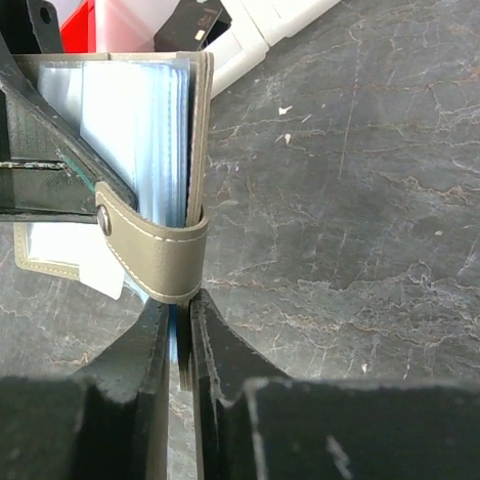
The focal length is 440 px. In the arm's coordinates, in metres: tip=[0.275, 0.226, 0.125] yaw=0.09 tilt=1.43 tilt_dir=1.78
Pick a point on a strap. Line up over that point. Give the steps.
Strap: at (160, 253)
Where the gripper would land: (326, 362)
Offset right in the image ≈ 0.021 m (measured in the arm's xy plane; from this camera angle, the point appears left of the landing spot)
Offset up in the image ≈ -0.004 m
Image right, in the arm's axes = (cos(yaw), sin(yaw)) = (cos(0.09), sin(0.09)) = (0.996, 0.090)
Image up, in the arm's axes = (-sin(yaw), cos(yaw)) = (-0.090, 0.996)
Move = offset right * image right + offset up * image up = 0.021 * (0.996, 0.090) + (-0.004) * (-0.090, 0.996) = (0.021, -0.002) m
New position = tip + move = (0.275, 0.226) + (0.021, -0.002) = (0.296, 0.224) m
Distance to move = sqrt(0.021^2 + (-0.002)^2) = 0.021 m
Already lined up (within 0.02 m)? 0.021 >= 0.02, so no
